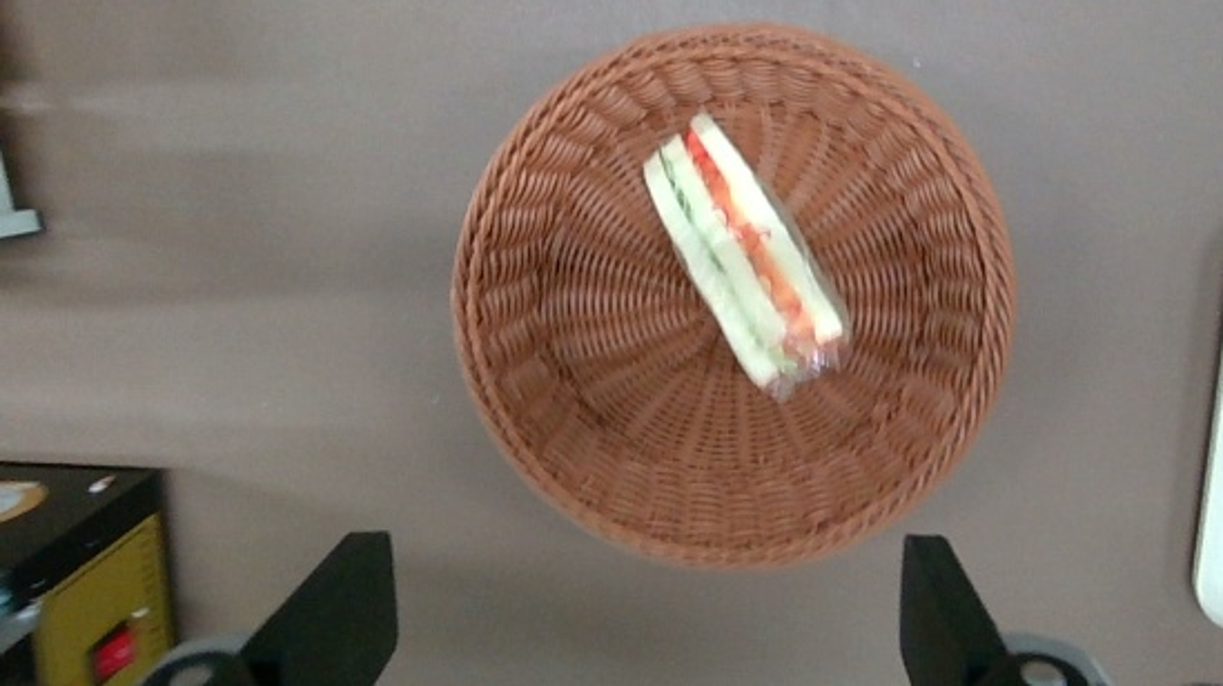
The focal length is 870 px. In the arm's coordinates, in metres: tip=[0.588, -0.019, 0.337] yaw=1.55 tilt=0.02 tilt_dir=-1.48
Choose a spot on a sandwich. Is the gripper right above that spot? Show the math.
Sandwich: at (740, 255)
Going straight down, the gripper lands at: (697, 296)
Error right in the picture ≈ 0.020 m
Error up in the picture ≈ 0.019 m
Picture right, in the arm's axes = (cos(yaw), sin(yaw)) = (cos(1.55), sin(1.55)) = (0.021, 1.000)
Picture up, in the arm's axes = (-sin(yaw), cos(yaw)) = (-1.000, 0.021)
Move = error right · picture right + error up · picture up = 0.020 · (0.021, 1.000) + 0.019 · (-1.000, 0.021) = (-0.019, 0.020) m
Goal = tip + move = (0.588, -0.019) + (-0.019, 0.020) = (0.569, 0.001) m
Length of the move = √((-0.019)² + 0.020²) = 0.028 m
Lined up (within 0.02 m)? 0.028 ≥ 0.02, so no
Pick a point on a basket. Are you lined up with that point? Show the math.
Basket: at (537, 368)
Going straight down, the gripper lands at: (697, 296)
Error right in the picture ≈ -0.095 m
Error up in the picture ≈ -0.058 m
Picture right, in the arm's axes = (cos(yaw), sin(yaw)) = (cos(1.55), sin(1.55)) = (0.021, 1.000)
Picture up, in the arm's axes = (-sin(yaw), cos(yaw)) = (-1.000, 0.021)
Move = error right · picture right + error up · picture up = -0.095 · (0.021, 1.000) + (-0.058) · (-1.000, 0.021) = (0.056, -0.096) m
Goal = tip + move = (0.588, -0.019) + (0.056, -0.096) = (0.644, -0.115) m
Length of the move = √(0.056² + (-0.096)²) = 0.111 m
Lined up (within 0.02 m)? 0.111 ≥ 0.02, so no
